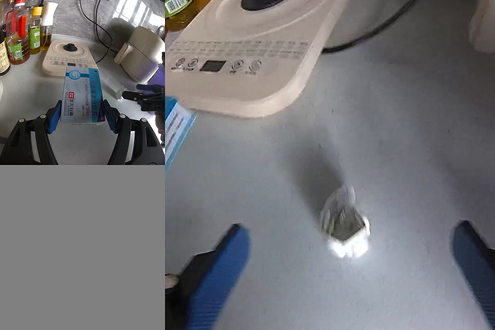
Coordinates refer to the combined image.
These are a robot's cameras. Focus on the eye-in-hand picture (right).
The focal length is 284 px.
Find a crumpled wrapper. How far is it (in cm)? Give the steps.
Location: (343, 225)
Edge pixels: (323, 234), (364, 215)
Span in the image = √((364 - 323)² + (234 - 215)²) = 45 px
Real span ≈ 2.1 cm
Depth = focal length · real span / span in the image = 284 · 2.1 / 45 = 13.3 cm
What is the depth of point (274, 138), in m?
0.20
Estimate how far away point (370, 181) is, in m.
0.18
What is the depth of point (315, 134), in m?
0.20
